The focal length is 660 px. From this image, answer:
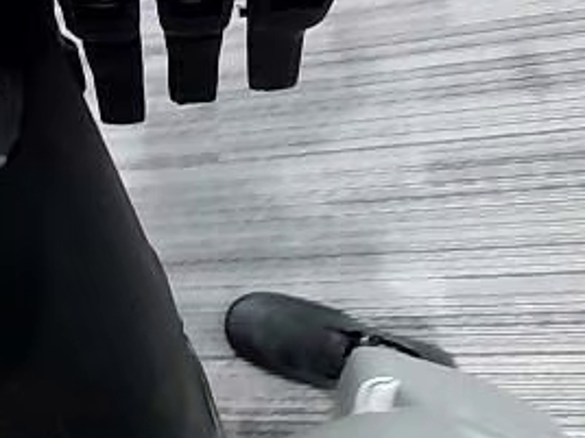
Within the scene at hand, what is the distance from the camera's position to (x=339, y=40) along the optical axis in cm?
63.3

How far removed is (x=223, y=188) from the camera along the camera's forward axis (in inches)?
24.54

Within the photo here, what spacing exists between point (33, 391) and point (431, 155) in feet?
1.881

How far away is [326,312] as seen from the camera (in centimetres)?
59.0

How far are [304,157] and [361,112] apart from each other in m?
0.066

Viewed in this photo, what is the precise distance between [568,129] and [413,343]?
224 millimetres

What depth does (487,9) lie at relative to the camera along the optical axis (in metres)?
0.633

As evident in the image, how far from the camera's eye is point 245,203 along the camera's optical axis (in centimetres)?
62.3

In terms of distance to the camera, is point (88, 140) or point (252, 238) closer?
point (88, 140)

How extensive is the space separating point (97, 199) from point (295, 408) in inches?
22.20

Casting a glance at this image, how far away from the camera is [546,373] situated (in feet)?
2.030

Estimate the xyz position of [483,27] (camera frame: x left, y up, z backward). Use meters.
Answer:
(-0.165, 0.173, -0.632)

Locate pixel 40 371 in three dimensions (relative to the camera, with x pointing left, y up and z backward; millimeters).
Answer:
(30, -19, -78)

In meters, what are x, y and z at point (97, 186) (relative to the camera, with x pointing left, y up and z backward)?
(0.023, 0.004, -0.075)

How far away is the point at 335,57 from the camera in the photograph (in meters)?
0.632

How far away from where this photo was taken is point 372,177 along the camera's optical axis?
0.626 metres

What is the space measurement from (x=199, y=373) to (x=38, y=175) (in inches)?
2.14

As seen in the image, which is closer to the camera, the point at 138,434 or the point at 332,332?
the point at 138,434

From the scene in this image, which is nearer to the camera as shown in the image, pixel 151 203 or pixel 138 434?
pixel 138 434

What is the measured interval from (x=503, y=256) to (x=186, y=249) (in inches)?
10.59

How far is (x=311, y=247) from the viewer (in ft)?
2.038
